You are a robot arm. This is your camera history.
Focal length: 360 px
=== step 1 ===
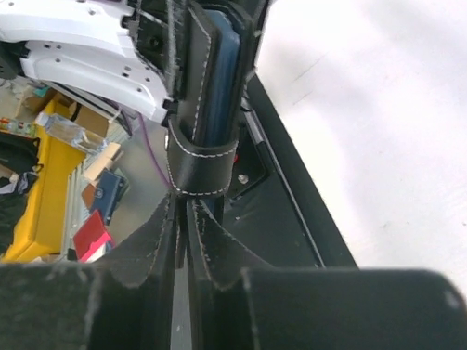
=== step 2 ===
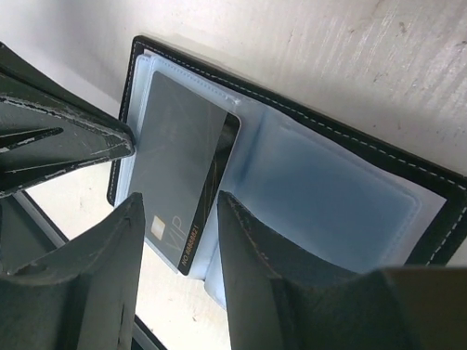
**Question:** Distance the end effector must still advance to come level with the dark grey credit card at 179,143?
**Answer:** 32 mm

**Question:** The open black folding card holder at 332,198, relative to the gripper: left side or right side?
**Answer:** Right

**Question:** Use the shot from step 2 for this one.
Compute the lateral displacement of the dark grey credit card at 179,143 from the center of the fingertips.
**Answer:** 1 mm left

